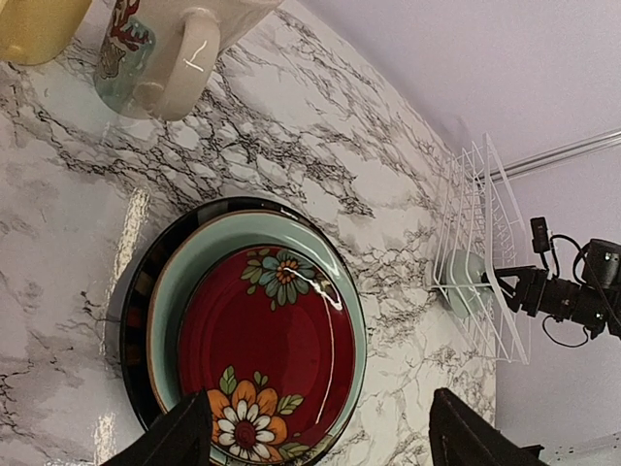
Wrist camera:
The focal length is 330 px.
1. In the picture, would the cream printed mug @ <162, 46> be moved right or left to get to the red plate @ <266, 339>?
right
2. Looking at the picture, is the cream printed mug down or up from the red plate @ <266, 339>? Just say which.
up
3. To get the cream printed mug over to the red plate @ <266, 339>, would it have to move closer to the camera or farther from the camera?
farther
